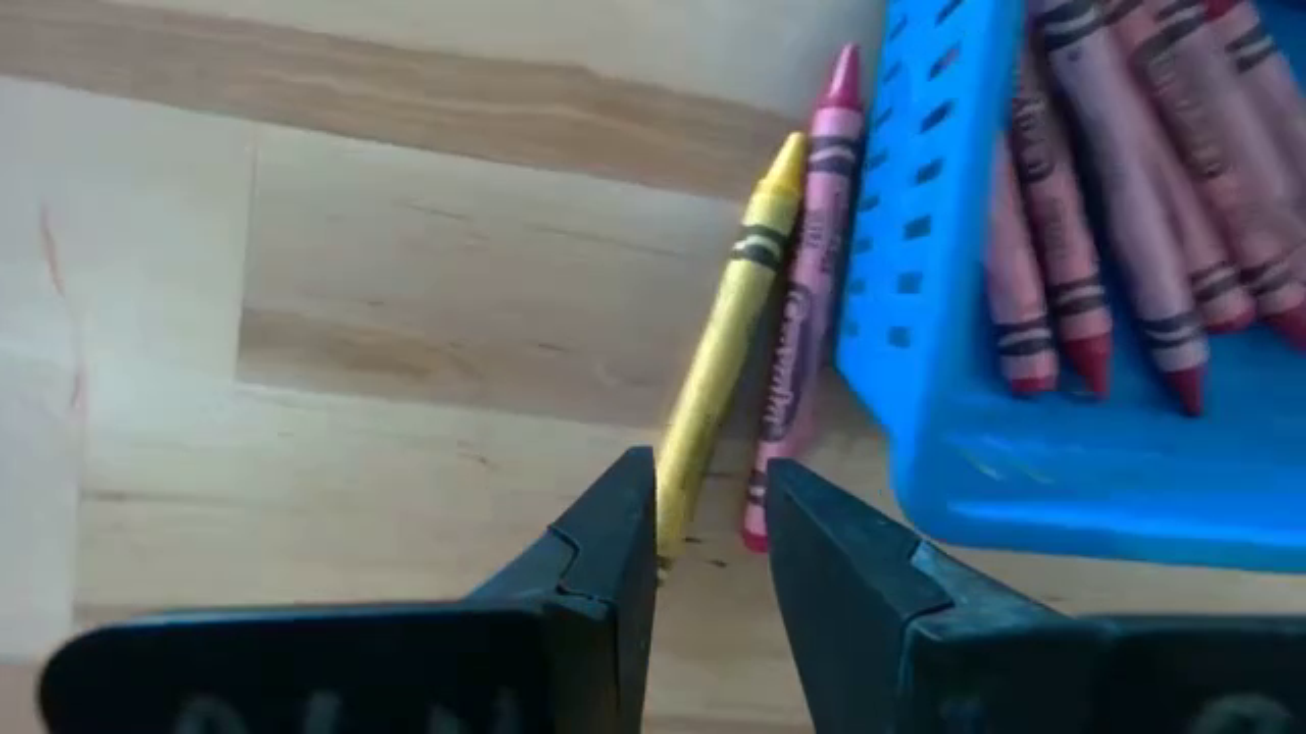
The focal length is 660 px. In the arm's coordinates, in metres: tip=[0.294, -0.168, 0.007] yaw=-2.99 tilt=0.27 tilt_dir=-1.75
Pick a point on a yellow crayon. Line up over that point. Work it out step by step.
Yellow crayon: pixel (719, 357)
Spot straight below the gripper: (716, 456)
Offset right in the image ≈ 0.000 m
Offset up in the image ≈ 0.018 m
Image right, in the arm's axes = (cos(yaw), sin(yaw)) = (cos(-2.99), sin(-2.99)) = (-0.989, -0.151)
Image up, in the arm's axes = (-sin(yaw), cos(yaw)) = (0.151, -0.989)
Move = offset right · image right + offset up · image up = 0.000 · (-0.989, -0.151) + 0.018 · (0.151, -0.989) = (0.003, -0.018) m
New position = tip + move = (0.294, -0.168) + (0.003, -0.018) = (0.297, -0.186) m
Length of the move = √(0.003² + (-0.018)²) = 0.018 m
Already lined up (within 0.02 m)? 0.018 < 0.02, so yes
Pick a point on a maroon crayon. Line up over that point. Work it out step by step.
Maroon crayon: pixel (794, 327)
Spot straight below the gripper: (716, 456)
Offset right in the image ≈ 0.014 m
Offset up in the image ≈ 0.024 m
Image right, in the arm's axes = (cos(yaw), sin(yaw)) = (cos(-2.99), sin(-2.99)) = (-0.989, -0.151)
Image up, in the arm's axes = (-sin(yaw), cos(yaw)) = (0.151, -0.989)
Move = offset right · image right + offset up · image up = 0.014 · (-0.989, -0.151) + 0.024 · (0.151, -0.989) = (-0.010, -0.026) m
New position = tip + move = (0.294, -0.168) + (-0.010, -0.026) = (0.284, -0.194) m
Length of the move = √((-0.010)² + (-0.026)²) = 0.028 m
Already lined up (within 0.02 m)? 0.028 ≥ 0.02, so no
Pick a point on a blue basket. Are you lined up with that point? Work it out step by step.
Blue basket: pixel (921, 304)
Spot straight below the gripper: (716, 456)
Offset right in the image ≈ 0.016 m
Offset up in the image ≈ 0.029 m
Image right, in the arm's axes = (cos(yaw), sin(yaw)) = (cos(-2.99), sin(-2.99)) = (-0.989, -0.151)
Image up, in the arm's axes = (-sin(yaw), cos(yaw)) = (0.151, -0.989)
Move = offset right · image right + offset up · image up = 0.016 · (-0.989, -0.151) + 0.029 · (0.151, -0.989) = (-0.011, -0.031) m
New position = tip + move = (0.294, -0.168) + (-0.011, -0.031) = (0.283, -0.199) m
Length of the move = √((-0.011)² + (-0.031)²) = 0.033 m
Lined up (within 0.02 m)? 0.033 ≥ 0.02, so no
